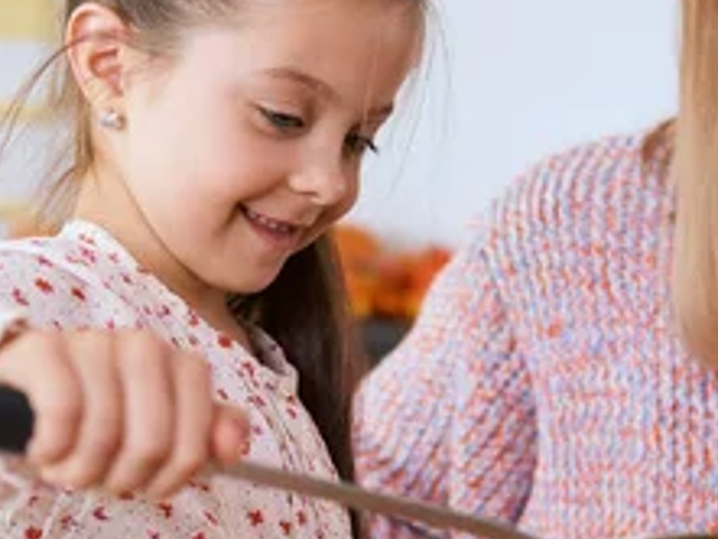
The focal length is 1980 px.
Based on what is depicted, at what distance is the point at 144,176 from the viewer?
1166 mm

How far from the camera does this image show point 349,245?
3.56 metres

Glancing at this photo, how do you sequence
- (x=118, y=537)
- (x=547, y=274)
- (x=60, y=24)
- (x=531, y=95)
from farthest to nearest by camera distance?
(x=531, y=95)
(x=547, y=274)
(x=60, y=24)
(x=118, y=537)

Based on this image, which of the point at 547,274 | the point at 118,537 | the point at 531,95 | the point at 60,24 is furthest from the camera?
the point at 531,95

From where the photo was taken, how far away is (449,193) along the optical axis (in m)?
3.69

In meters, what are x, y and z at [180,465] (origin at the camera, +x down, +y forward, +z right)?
(0.07, 0.75, -0.07)

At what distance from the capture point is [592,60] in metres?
3.46

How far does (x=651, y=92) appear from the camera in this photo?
132 inches

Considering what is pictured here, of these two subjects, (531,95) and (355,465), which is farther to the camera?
(531,95)

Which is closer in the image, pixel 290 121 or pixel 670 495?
pixel 290 121

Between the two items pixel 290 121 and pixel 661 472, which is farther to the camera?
pixel 661 472

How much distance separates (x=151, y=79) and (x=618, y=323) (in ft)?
1.60

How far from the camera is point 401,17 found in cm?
122

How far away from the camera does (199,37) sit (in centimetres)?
117

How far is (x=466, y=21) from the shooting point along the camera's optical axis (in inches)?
145

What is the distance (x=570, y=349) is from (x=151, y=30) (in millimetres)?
486

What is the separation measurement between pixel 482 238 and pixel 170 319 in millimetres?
477

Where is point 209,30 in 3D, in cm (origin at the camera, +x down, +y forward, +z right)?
(-14, 117, -9)

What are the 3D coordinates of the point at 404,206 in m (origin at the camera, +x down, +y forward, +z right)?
(-0.12, 3.84, 0.09)

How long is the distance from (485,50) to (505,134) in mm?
169

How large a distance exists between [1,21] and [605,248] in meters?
3.31

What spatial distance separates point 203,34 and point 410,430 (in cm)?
50

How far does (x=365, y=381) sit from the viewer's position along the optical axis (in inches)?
64.0
